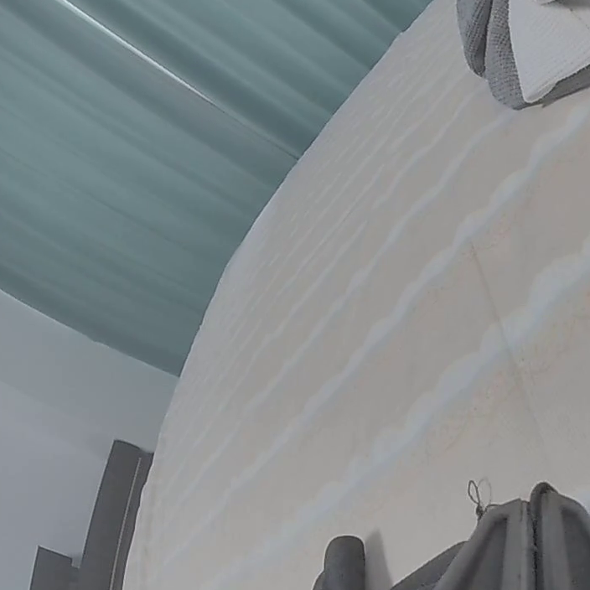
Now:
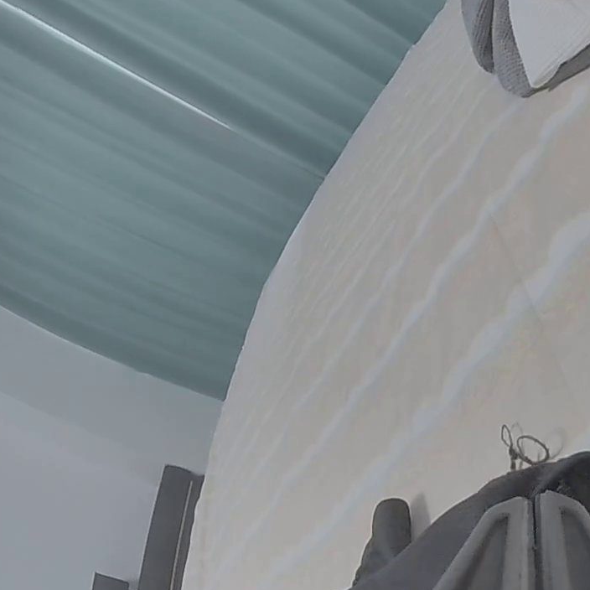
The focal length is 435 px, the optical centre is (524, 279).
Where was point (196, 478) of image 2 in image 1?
[145, 456]
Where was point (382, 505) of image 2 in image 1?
[336, 542]
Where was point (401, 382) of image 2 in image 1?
[361, 405]
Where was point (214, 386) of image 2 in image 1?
[169, 362]
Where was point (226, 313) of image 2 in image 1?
[186, 289]
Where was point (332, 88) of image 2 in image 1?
[314, 67]
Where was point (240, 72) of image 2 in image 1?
[221, 42]
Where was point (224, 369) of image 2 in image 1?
[180, 346]
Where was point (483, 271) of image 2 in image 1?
[458, 299]
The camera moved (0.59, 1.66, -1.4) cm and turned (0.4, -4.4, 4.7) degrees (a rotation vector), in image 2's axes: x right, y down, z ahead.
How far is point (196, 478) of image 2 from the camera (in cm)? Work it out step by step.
Same point in image 1: (145, 456)
Lens distortion: too large to triangulate
Depth by eye: about 183.7 cm
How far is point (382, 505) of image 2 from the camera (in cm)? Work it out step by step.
Same point in image 1: (336, 542)
Lens distortion: too large to triangulate
Depth by eye: about 17.8 cm
